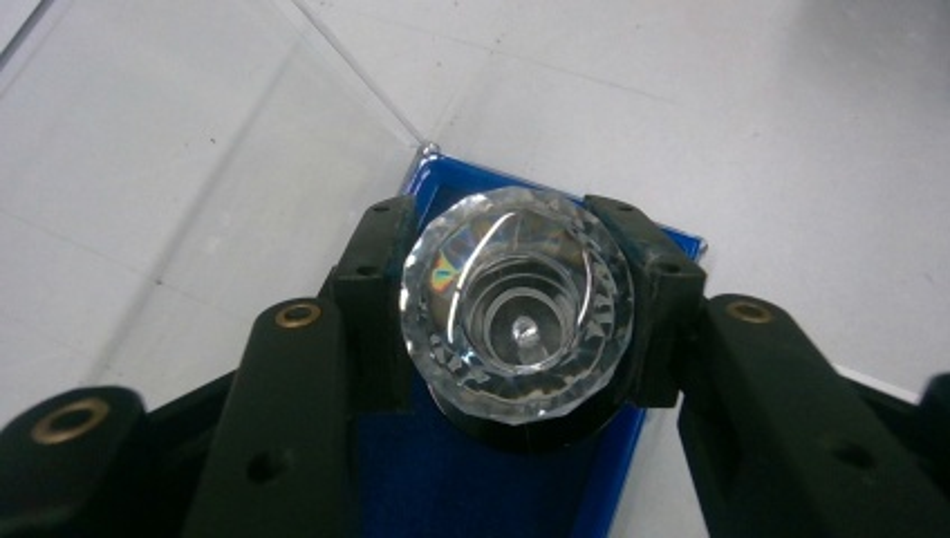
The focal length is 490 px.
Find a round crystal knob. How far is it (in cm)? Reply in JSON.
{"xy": [516, 299], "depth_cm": 8.8}
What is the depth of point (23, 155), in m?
0.18
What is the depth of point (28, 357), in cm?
15.8
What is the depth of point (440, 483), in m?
0.12
